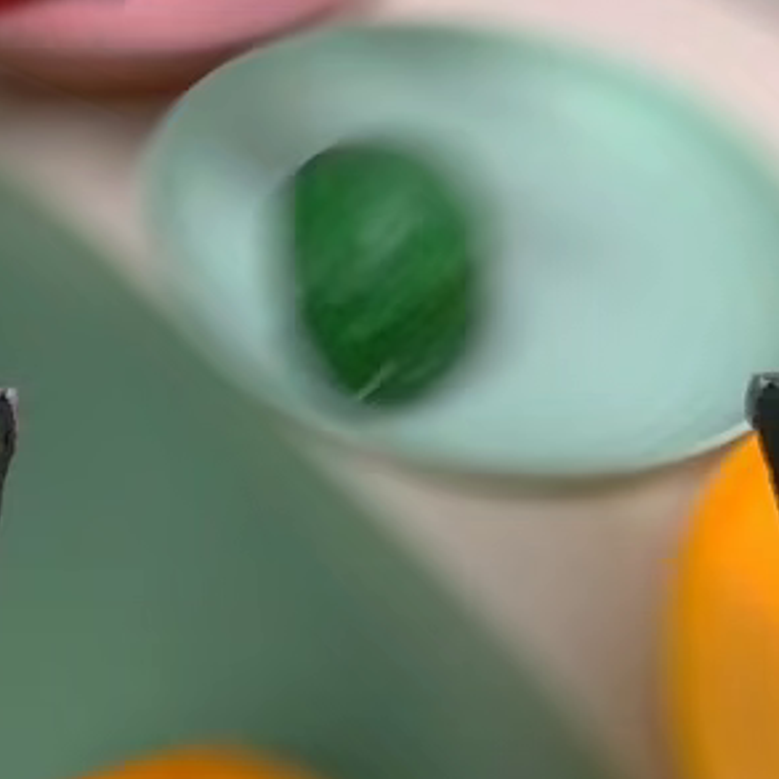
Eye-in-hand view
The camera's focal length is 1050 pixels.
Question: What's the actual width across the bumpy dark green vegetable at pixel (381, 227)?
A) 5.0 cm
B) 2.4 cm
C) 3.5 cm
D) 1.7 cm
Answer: A

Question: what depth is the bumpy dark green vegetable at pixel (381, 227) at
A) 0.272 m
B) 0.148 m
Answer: A

